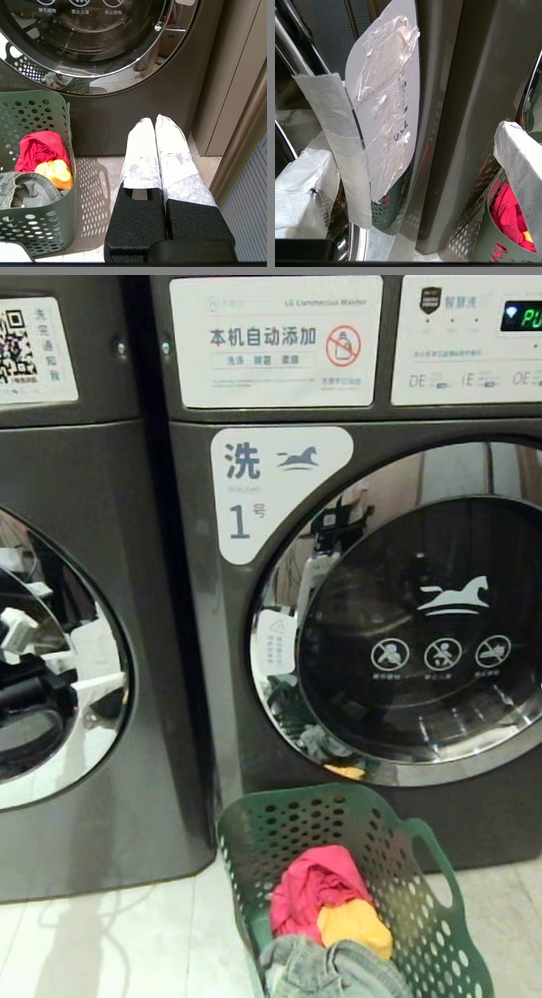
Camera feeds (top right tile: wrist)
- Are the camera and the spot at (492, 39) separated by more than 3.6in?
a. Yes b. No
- a. Yes
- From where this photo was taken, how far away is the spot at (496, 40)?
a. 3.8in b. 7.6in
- b. 7.6in
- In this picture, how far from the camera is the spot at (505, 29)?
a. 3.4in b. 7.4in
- b. 7.4in
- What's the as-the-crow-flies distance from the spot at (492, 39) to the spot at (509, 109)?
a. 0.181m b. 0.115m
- b. 0.115m
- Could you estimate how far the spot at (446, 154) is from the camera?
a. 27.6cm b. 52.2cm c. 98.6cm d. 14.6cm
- a. 27.6cm
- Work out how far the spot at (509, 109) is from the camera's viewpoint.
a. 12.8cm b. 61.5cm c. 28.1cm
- c. 28.1cm
